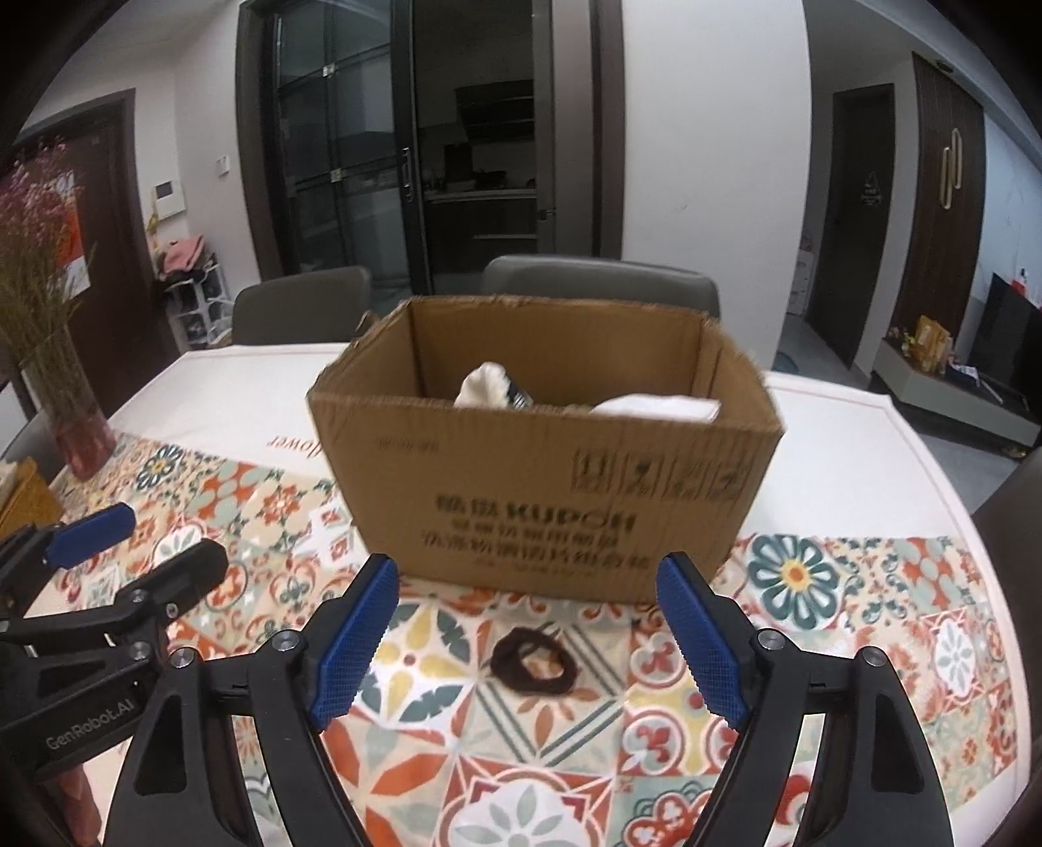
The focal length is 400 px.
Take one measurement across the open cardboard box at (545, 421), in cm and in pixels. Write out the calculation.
True size ≈ 20.6 cm
Edge pixels: (534, 595), (553, 299)
Apparent size = sqrt((553 - 534)^2 + (595 - 299)^2) = 297 px
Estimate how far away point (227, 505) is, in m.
0.33
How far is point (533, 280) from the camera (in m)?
0.57
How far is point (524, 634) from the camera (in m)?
0.24
